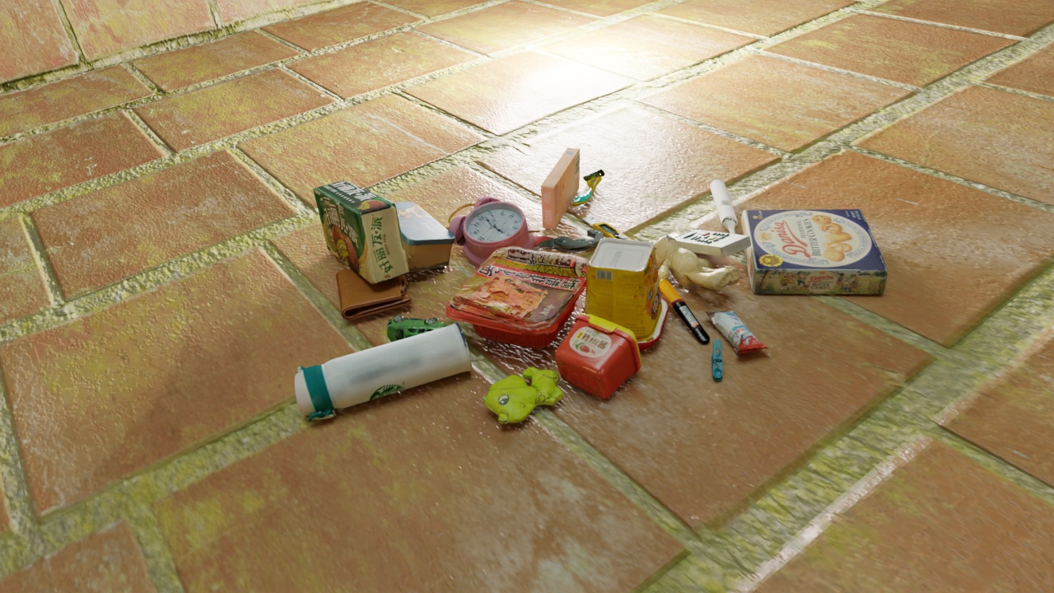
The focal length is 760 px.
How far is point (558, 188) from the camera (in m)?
1.324
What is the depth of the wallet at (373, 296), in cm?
117.4
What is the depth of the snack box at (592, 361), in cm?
95.7
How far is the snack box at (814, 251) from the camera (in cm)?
113.7
